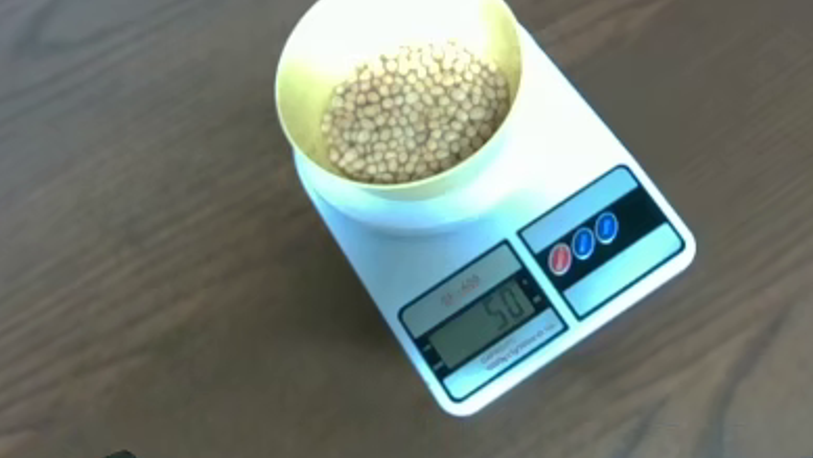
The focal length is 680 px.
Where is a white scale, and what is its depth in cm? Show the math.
Pixel: (500, 287)
Edges: (372, 295), (614, 134)
Span in pixels = sqrt((614 - 372)^2 + (295 - 134)^2) = 291 px
Actual span: about 15.0 cm
Distance from the camera = focal length * actual span / span in pixels = 680 * 15.0 / 291 = 35.1 cm
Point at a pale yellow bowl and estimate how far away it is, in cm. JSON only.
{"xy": [402, 5], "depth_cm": 34.3}
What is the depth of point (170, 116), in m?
0.421
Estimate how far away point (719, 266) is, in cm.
35.0
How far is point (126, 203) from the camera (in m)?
0.404
